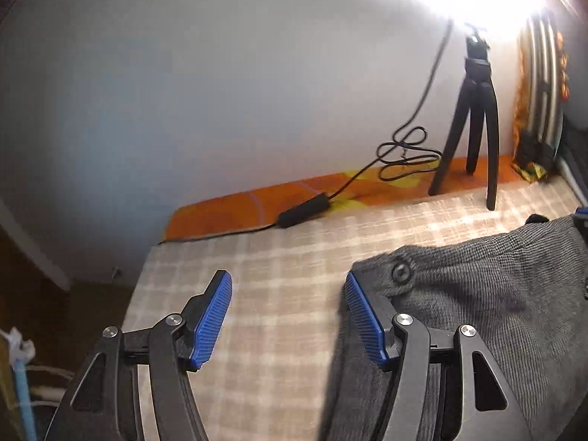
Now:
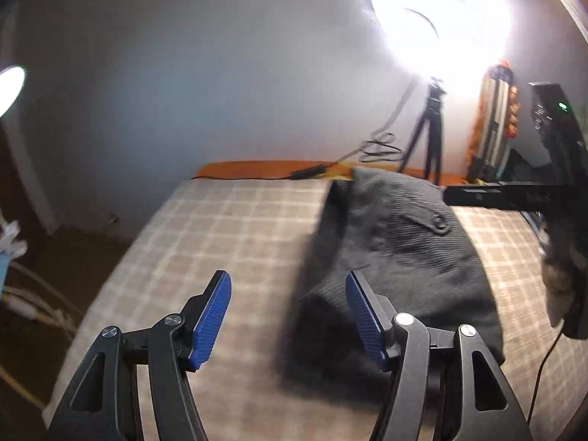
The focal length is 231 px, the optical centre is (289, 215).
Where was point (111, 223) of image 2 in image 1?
[115, 276]
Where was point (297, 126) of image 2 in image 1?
[272, 142]
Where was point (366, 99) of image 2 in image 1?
[371, 77]
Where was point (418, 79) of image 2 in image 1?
[452, 32]
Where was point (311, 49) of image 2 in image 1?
[257, 17]
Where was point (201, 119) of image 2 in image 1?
[146, 164]
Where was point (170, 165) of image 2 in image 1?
[139, 220]
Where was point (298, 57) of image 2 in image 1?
[240, 37]
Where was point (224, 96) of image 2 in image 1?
[159, 128]
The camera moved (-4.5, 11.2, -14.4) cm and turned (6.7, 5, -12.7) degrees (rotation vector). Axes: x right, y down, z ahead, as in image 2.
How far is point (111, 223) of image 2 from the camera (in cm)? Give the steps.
In image 1: (115, 276)
Lens distortion: too large to triangulate
Depth by eye ~ 73.1 cm
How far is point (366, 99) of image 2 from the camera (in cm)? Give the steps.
In image 1: (371, 77)
Lens distortion: too large to triangulate
Depth by eye ~ 37.0 cm
